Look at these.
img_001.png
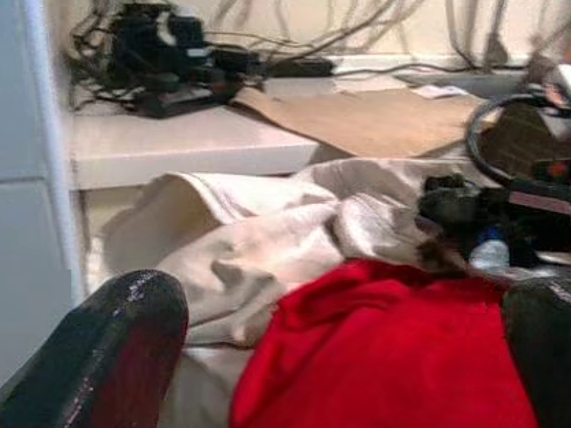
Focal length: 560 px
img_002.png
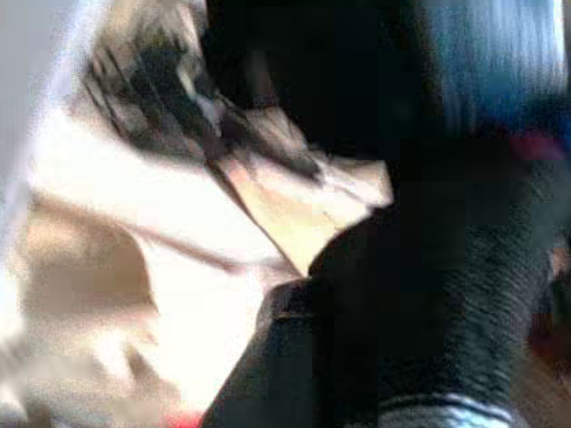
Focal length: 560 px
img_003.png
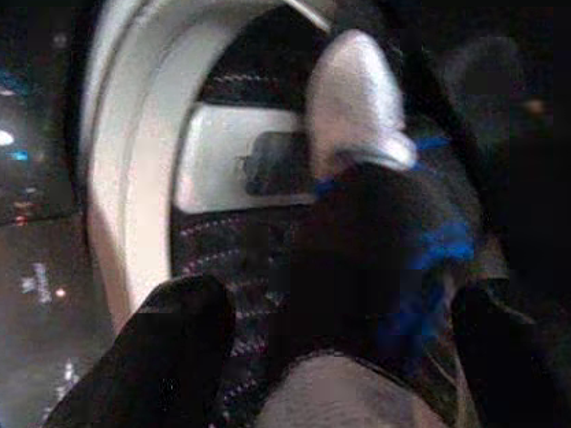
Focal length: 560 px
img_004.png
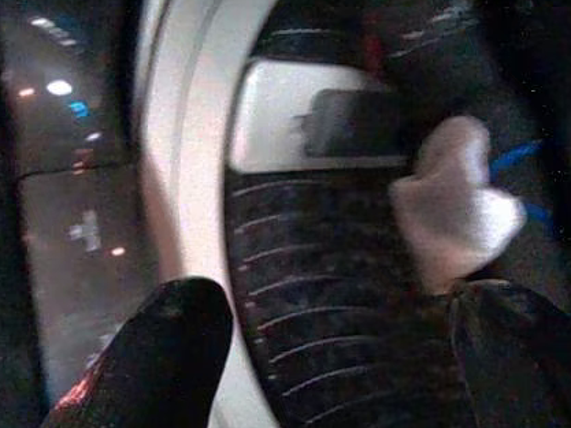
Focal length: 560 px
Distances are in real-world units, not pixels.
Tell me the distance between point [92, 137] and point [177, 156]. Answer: 95 mm or so.
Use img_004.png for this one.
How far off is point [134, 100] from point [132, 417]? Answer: Looks like 368 mm.
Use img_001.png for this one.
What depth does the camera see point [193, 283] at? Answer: Maybe 347 mm.
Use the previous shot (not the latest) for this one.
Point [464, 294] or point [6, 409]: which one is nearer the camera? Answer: It looks like point [464, 294] is nearer.
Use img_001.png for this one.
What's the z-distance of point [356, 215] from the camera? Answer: About 431 mm from the camera.
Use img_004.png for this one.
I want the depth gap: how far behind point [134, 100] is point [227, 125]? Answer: Roughly 91 mm.
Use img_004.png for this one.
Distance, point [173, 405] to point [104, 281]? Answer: Close to 332 mm.
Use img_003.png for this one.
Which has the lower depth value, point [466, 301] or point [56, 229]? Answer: Point [466, 301] is closer to the camera.
